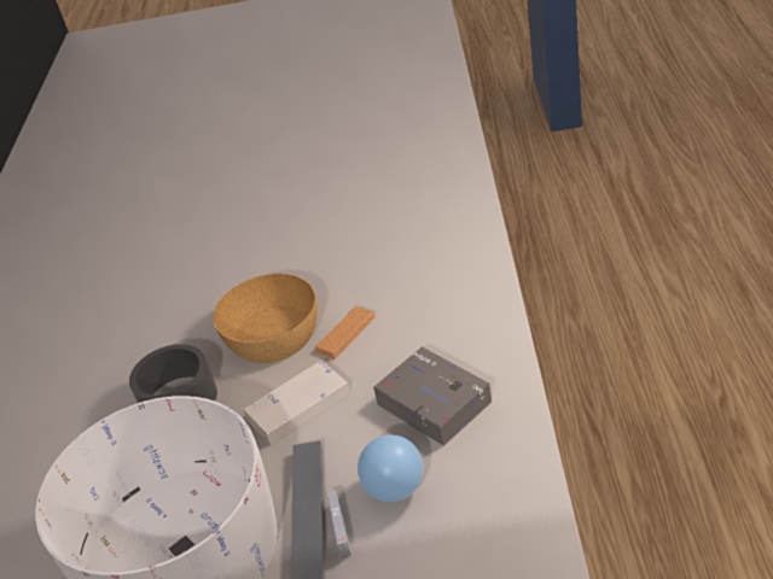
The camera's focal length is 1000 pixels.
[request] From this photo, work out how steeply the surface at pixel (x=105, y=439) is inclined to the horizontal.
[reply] 88°.
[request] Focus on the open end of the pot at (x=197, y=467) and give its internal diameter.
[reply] 208 mm.
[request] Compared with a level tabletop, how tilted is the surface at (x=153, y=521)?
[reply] 0°.
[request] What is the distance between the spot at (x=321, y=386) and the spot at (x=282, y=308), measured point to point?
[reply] 181 mm.
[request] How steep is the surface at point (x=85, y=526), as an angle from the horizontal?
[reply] 84°.
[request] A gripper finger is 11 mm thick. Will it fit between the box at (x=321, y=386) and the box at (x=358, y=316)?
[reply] Yes.
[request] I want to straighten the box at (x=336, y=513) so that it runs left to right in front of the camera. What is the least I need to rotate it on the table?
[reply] 78°.
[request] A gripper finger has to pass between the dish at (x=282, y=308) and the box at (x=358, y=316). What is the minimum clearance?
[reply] 15 mm.
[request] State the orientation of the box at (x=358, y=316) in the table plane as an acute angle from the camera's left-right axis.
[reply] 55°.
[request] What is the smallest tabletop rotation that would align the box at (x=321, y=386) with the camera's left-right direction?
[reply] 37°.
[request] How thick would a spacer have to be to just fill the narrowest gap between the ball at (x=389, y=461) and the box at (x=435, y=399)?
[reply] 40 mm.
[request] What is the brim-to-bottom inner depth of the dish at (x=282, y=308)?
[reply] 44 mm.
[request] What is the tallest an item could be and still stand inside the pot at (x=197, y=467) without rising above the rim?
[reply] 107 mm.
